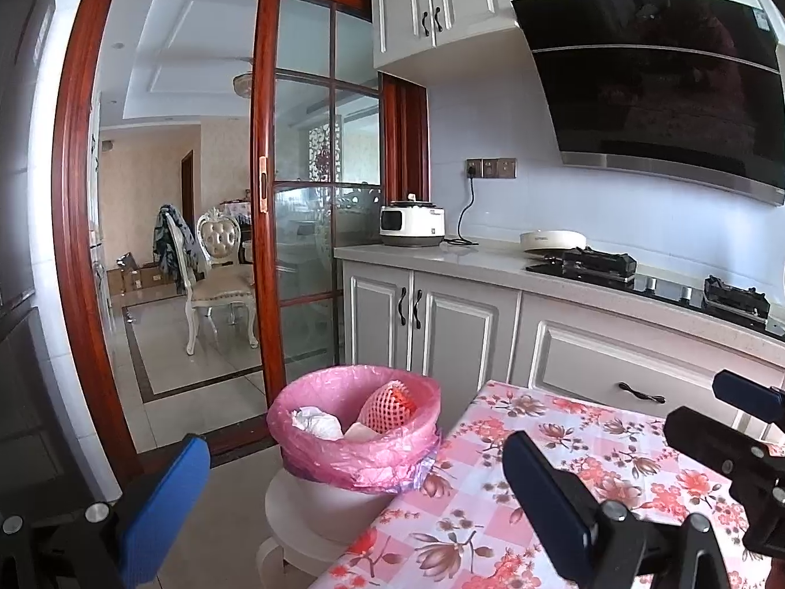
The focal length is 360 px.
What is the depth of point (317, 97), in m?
1.303
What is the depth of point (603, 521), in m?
0.060
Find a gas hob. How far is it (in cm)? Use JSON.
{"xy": [646, 286], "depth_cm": 63.6}
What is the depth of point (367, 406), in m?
0.560
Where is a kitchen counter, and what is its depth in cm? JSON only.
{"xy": [502, 269], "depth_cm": 86.0}
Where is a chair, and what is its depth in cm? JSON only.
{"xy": [219, 280], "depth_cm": 281.7}
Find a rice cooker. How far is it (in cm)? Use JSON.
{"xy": [409, 223], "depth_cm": 134.3}
